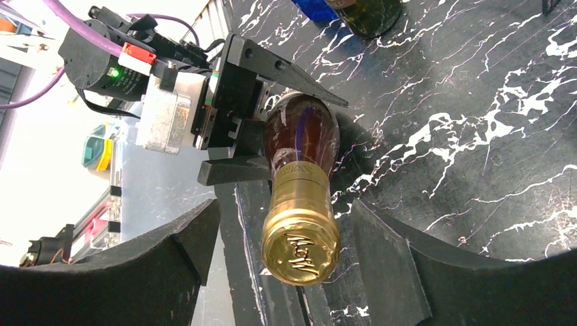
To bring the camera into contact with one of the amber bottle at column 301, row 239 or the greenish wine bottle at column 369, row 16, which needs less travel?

the amber bottle

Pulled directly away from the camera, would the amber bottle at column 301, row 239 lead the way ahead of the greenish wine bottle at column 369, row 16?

no

